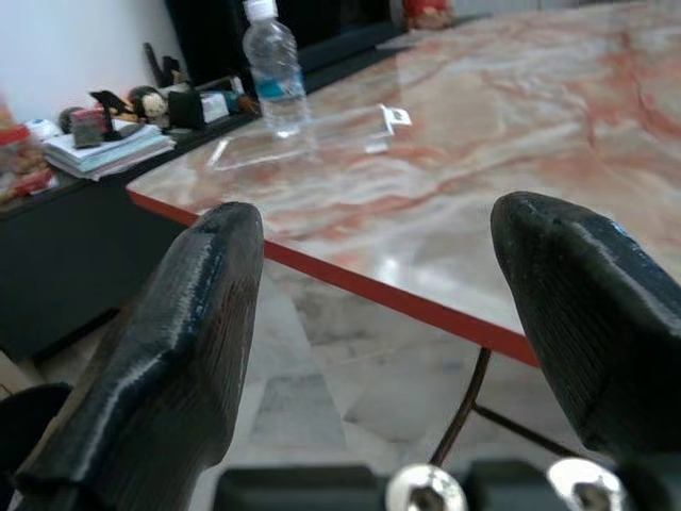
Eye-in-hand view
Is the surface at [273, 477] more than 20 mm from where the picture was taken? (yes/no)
Yes
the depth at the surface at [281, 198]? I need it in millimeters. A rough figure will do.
357 mm
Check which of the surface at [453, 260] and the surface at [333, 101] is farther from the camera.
The surface at [333, 101]
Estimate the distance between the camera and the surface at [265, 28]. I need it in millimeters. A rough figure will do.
440 mm
